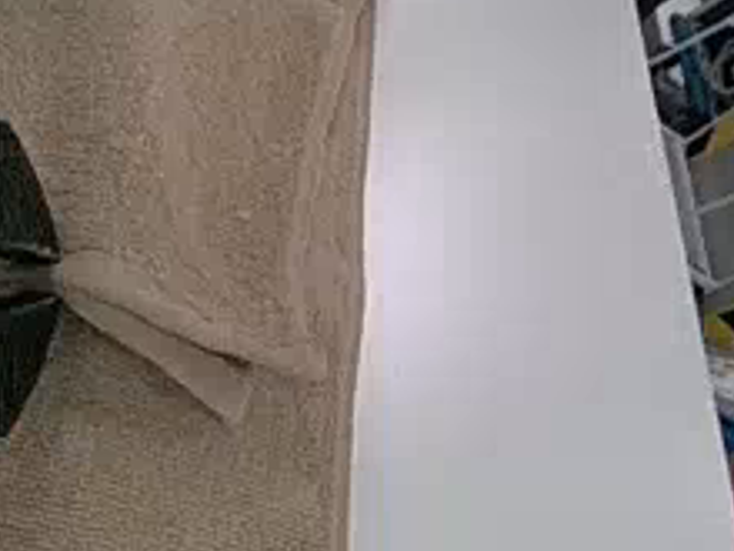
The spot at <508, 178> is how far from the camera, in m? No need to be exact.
0.41 m
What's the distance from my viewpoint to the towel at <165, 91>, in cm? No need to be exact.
25 cm
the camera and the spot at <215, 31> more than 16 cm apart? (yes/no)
Yes
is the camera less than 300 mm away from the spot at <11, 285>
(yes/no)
Yes
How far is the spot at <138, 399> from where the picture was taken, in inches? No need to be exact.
9 in
